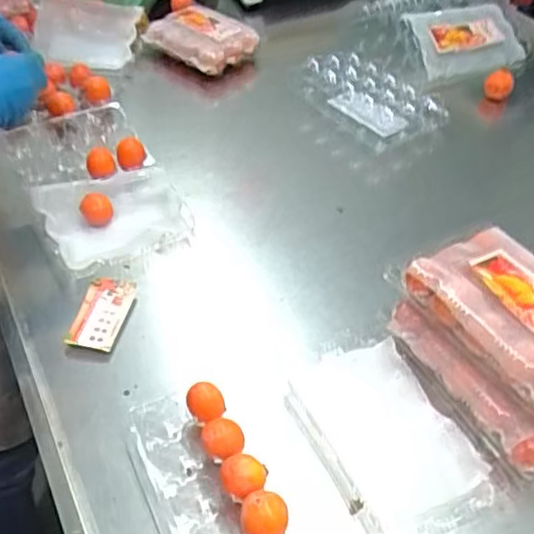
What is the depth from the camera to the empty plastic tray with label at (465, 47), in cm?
113.4
